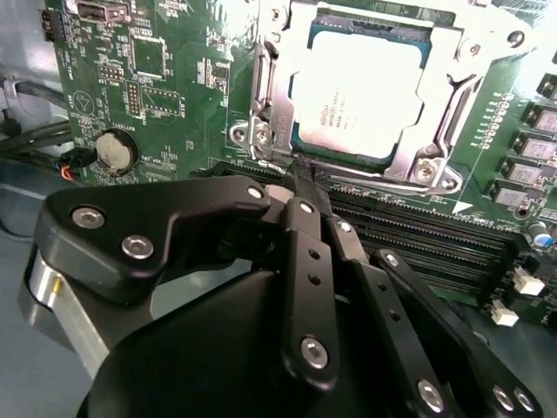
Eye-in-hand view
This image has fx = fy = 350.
the cpu cover at pixel x=439, y=148/the point at x=177, y=222 farther from lens = cpu cover at pixel x=439, y=148
farther of the point at x=251, y=156 and the point at x=552, y=92 = point at x=251, y=156
estimated depth of the point at x=426, y=79 (centimeters) = 12
lens-to-point at x=426, y=113 distance (centimeters) = 13
d(the thin metal lever at pixel x=258, y=97, the cpu cover at pixel x=439, y=148) (centimeters) = 7
